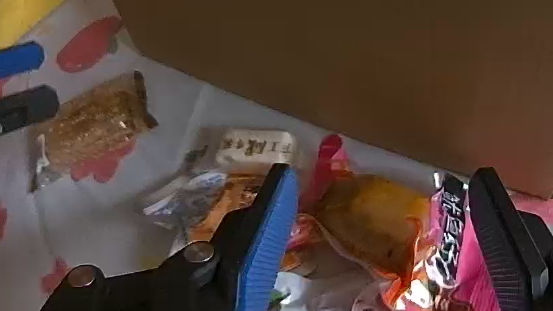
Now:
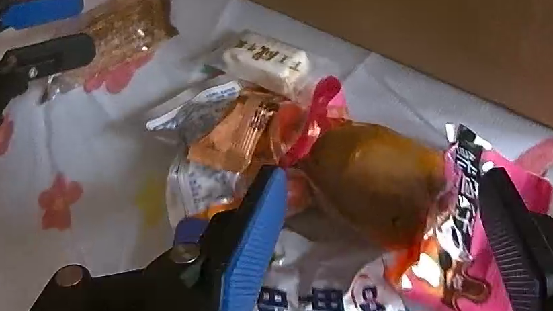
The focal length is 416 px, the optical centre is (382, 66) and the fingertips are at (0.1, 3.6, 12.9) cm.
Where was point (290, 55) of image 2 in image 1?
[278, 140]
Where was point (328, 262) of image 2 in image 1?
[330, 294]
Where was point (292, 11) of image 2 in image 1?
[261, 97]
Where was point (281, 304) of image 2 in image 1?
out of view
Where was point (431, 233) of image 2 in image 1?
[420, 265]
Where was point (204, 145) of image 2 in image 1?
[201, 228]
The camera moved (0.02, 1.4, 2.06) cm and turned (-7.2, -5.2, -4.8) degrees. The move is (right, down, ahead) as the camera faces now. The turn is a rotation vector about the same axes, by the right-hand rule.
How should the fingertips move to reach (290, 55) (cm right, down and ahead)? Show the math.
Same point in image 1: (278, 140)
Lens distortion: too large to triangulate
Estimated depth ≈ 18.5 cm
Right of the camera = (x - centre x) * depth / focal length = (290 - 382) * 18.5 / 416 = -4.1 cm
Down from the camera = (y - centre y) * depth / focal length = (55 - 66) * 18.5 / 416 = -0.5 cm
From the fingertips = (right, down, depth) - fingertips = (-4.1, -0.5, 18.5) - (0.1, 3.6, 12.9) = (-4.2, -4.1, 5.6) cm
Between the fingers? no
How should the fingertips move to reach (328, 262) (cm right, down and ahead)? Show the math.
Same point in image 1: (330, 294)
Lens distortion: too large to triangulate
Estimated depth ≈ 12.6 cm
Right of the camera ≈ -1.8 cm
Down from the camera ≈ 6.5 cm
From the fingertips = (right, down, depth) - fingertips = (-1.8, 6.5, 12.6) - (0.1, 3.6, 12.9) = (-1.9, 2.9, -0.3) cm
Between the fingers? no
